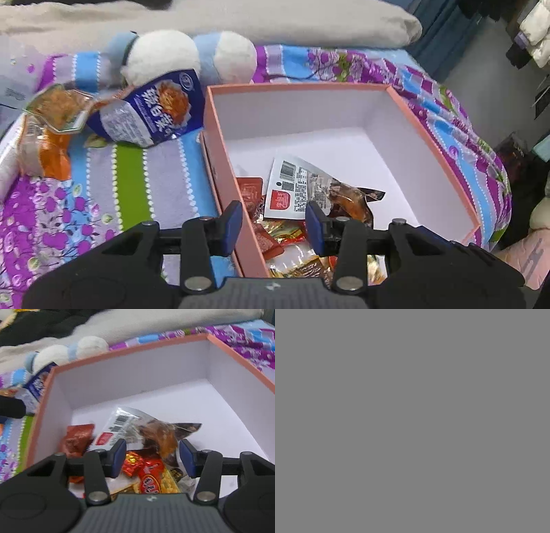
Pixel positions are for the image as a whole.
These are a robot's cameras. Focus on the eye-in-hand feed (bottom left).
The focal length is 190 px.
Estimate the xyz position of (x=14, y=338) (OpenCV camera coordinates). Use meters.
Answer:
(-0.544, -0.332, 0.610)

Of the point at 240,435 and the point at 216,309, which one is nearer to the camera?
the point at 240,435

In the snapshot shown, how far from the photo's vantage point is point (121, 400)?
1.370ft

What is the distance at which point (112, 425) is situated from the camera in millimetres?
353

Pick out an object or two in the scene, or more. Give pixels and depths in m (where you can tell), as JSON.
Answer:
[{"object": "pink box", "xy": [232, 398], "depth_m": 0.331}, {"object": "clear crinkly meat packet", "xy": [149, 429]}]

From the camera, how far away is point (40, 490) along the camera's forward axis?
5.9 centimetres

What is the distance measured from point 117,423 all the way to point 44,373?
0.227 metres

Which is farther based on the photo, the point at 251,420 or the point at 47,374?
the point at 47,374

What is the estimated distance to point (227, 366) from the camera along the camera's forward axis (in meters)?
0.312

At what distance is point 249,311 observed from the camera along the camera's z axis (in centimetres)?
64.7

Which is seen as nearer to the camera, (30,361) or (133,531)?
(133,531)

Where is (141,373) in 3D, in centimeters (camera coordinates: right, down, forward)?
(0.8, -10.1, 38.6)

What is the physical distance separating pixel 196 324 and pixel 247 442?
1.646 feet

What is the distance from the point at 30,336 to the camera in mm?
623

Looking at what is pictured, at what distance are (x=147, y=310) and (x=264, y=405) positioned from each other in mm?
610

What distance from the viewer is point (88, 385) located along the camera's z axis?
38.3 cm

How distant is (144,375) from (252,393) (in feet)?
0.745

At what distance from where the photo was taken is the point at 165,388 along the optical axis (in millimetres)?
420
